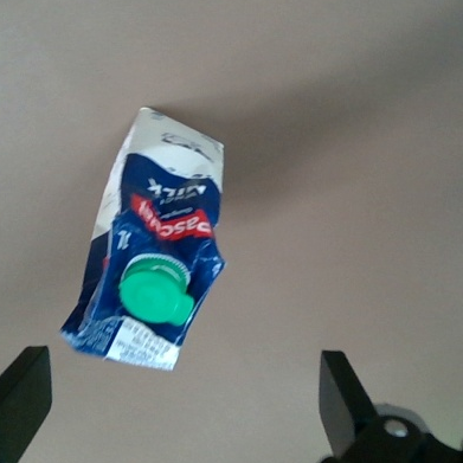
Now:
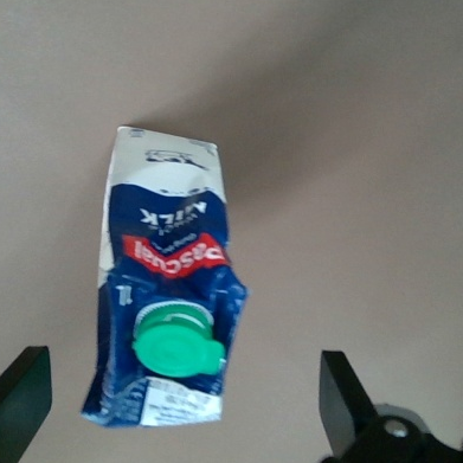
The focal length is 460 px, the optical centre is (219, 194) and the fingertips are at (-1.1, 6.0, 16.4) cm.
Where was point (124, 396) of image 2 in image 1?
[99, 328]
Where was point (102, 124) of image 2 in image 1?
[128, 101]
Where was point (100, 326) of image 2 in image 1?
[87, 270]
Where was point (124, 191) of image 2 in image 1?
[138, 160]
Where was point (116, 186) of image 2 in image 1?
[131, 154]
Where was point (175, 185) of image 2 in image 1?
[183, 167]
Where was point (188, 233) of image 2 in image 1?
[186, 207]
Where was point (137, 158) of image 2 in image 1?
[154, 136]
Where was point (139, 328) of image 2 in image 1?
[128, 271]
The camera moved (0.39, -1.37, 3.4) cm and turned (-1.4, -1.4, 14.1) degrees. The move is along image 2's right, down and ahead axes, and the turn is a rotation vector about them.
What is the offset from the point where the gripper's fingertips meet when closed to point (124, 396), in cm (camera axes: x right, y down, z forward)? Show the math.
In image 1: (99, 328)
Lens distortion: small
Corrected for the turn = (99, 328) rotated by (1.4, 1.4, -14.1) degrees = (146, 339)
Parallax in y = 339 - 396 = -57 px
Pixels from centre = 339 - 194 = 145 px
Depth = (focal length * move down - pixels from centre * move ahead) / parallax = (460 * (-1.37) - 145 * 3.4) / (-57) = (-630.2 - 493) / (-57) = -1123.2 / (-57) = 19.7 cm
Right of the camera = (x - centre x) * depth / focal length = (124 - 219) * 19.7 / 460 = -4.1 cm
Down from the camera = (y - centre y) * depth / focal length = (396 - 194) * 19.7 / 460 = 8.7 cm
Offset = (right, down, depth) - fingertips = (-4.1, 8.7, 19.7) - (-1.1, 6.0, 16.4) = (-3.0, 2.7, 3.3) cm
Between the fingers? no
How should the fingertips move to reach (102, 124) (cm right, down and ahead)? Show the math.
In image 1: (128, 101)
Lens distortion: small
Corrected for the turn = (128, 101) rotated by (1.4, 1.4, -14.1) degrees = (118, 114)
Parallax in x = 118 - 102 = 16 px
Pixels from centre = 118 - 219 = -101 px
Depth = (focal length * move right - pixels from centre * move ahead) / parallax = (460 * 0.39 - (-101) * 3.4) / 16 = (179.4 - (-343.4)) / 16 = 522.8 / 16 = 32.7 cm
Right of the camera = (x - centre x) * depth / focal length = (102 - 219) * 32.7 / 460 = -8.3 cm
Down from the camera = (y - centre y) * depth / focal length = (124 - 194) * 32.7 / 460 = -5.0 cm
Offset = (right, down, depth) - fingertips = (-8.3, -5.0, 32.7) - (-1.1, 6.0, 16.4) = (-7.2, -11.0, 16.3) cm
Between the fingers? no
